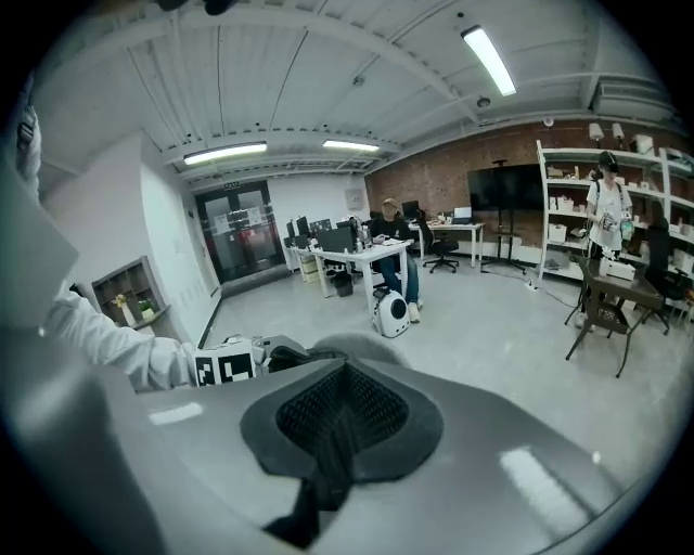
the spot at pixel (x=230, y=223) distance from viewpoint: 3.46 metres
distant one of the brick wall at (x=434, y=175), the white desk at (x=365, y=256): The brick wall
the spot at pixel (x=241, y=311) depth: 2.56 metres
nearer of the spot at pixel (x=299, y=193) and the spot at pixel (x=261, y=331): The spot at pixel (x=261, y=331)
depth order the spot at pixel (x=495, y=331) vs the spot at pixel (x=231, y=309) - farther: The spot at pixel (x=231, y=309)
